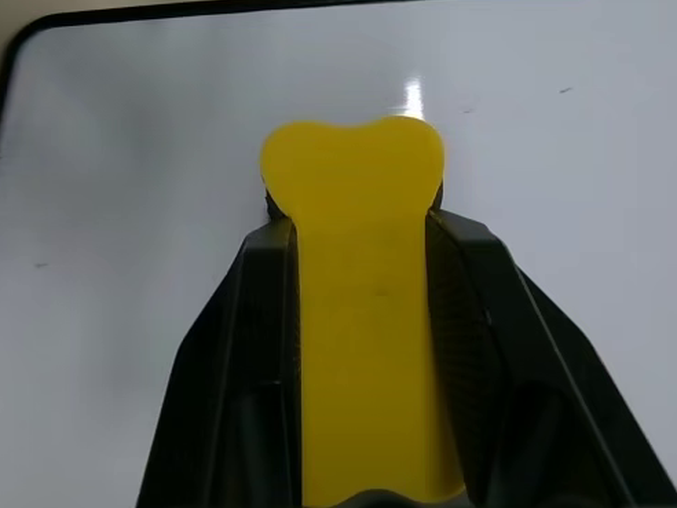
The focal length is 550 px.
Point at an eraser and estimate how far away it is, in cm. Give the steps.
Pixel: (358, 269)
Endpoints: (351, 125), (370, 488)
Span in the image = √((370 − 351)² + (488 − 125)²) = 363 px
True span ≈ 6.3 cm
Distance from the camera = focal length × true span / span in the image = 550 × 6.3 / 363 = 9.5 cm
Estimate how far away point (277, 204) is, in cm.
9.8
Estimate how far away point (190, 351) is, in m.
0.066
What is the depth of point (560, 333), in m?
0.067
